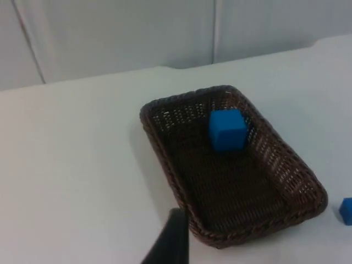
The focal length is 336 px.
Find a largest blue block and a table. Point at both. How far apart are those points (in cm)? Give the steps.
Largest blue block: at (226, 128), depth ≈ 54.2 cm
Table: at (77, 164), depth ≈ 57.7 cm
Difference in the image plane ≈ 25.7 cm
Depth difference = 57.7 - 54.2 = 3.5 cm
Straight-line distance = √(difference in the image plane² + depth difference²) = √(25.7² + 3.5²) = 25.9 cm
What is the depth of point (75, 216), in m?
0.50
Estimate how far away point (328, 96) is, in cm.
70.7
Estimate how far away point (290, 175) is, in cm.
49.7
